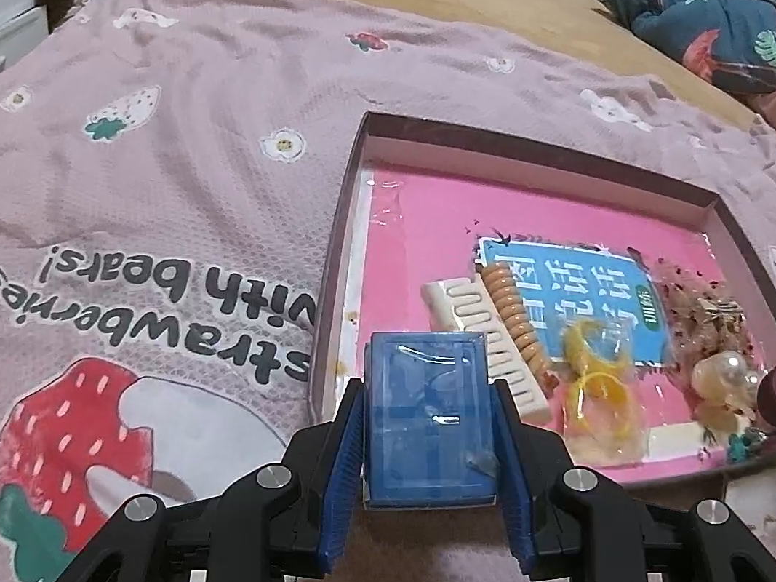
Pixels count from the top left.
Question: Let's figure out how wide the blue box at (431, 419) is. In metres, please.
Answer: 0.027 m

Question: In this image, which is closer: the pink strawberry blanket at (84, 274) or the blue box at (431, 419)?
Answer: the blue box

